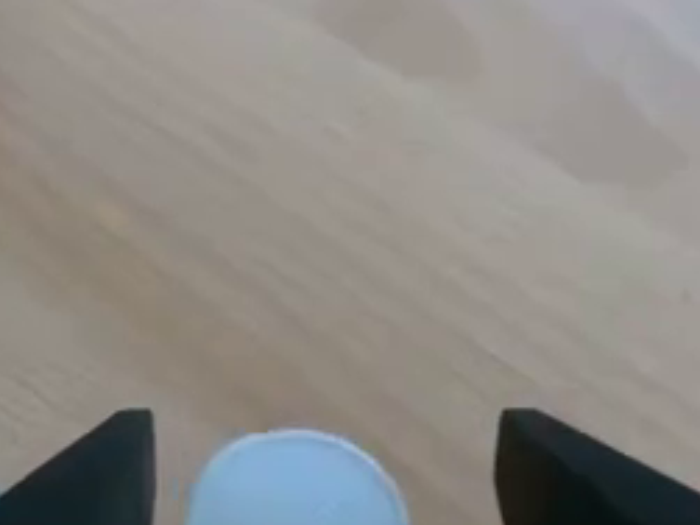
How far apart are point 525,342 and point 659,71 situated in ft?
0.229

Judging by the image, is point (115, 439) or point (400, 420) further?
point (400, 420)

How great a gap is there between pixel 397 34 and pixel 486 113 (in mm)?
26

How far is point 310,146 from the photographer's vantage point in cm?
18.7

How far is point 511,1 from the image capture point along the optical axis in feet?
0.672

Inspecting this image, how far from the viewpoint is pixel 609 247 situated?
18.5 cm

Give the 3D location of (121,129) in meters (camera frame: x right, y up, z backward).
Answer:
(-0.047, 0.027, -0.184)

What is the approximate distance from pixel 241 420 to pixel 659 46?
121mm

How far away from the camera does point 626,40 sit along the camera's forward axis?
0.204m

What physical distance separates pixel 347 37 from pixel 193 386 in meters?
0.083

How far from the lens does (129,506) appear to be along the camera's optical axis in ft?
0.277

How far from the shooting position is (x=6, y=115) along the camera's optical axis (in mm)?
182

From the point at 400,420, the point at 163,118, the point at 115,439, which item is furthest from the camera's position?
the point at 163,118

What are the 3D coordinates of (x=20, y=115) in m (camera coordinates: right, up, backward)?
(-0.068, 0.030, -0.183)

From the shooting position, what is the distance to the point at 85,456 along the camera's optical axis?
0.087 m

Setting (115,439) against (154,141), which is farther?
(154,141)

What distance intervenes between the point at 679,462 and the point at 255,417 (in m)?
0.077

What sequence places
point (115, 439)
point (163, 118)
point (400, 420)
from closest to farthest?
point (115, 439) < point (400, 420) < point (163, 118)

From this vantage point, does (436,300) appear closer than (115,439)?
No

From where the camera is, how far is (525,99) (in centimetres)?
19.6

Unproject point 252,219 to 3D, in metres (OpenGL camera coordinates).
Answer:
(-0.020, 0.008, -0.179)

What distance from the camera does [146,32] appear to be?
19.3 cm
